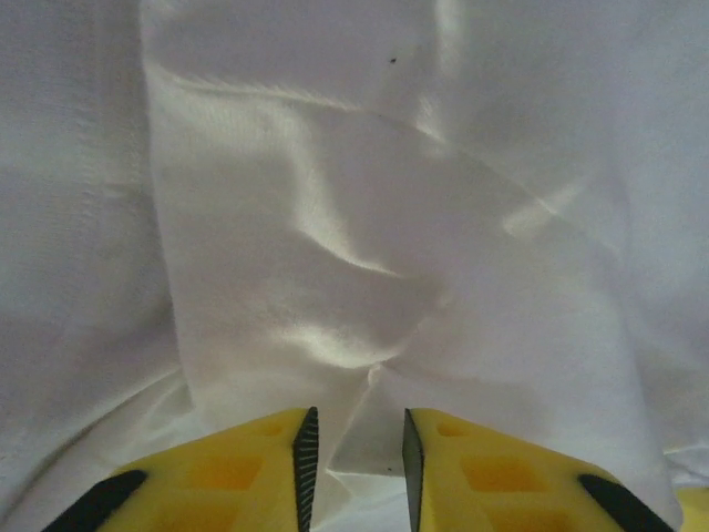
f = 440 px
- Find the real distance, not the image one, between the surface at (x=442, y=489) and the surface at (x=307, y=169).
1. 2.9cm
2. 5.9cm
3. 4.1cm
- 2.
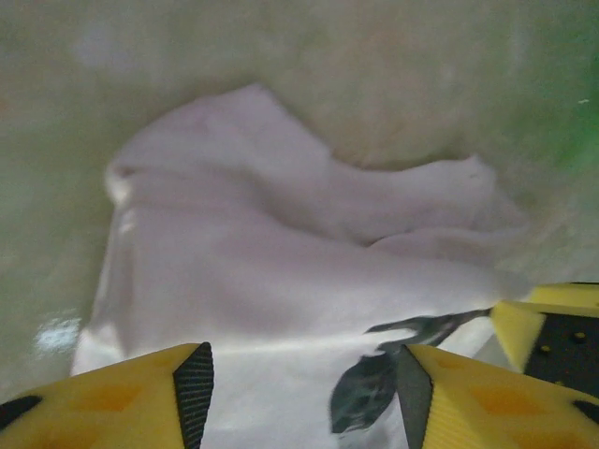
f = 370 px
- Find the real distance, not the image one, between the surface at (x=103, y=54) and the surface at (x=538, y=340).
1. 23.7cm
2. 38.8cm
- 1.
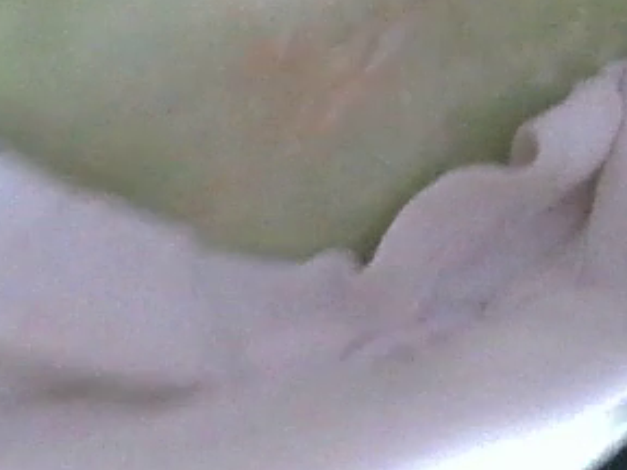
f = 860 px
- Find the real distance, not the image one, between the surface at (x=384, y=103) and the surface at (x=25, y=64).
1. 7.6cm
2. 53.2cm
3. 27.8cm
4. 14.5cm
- 1.
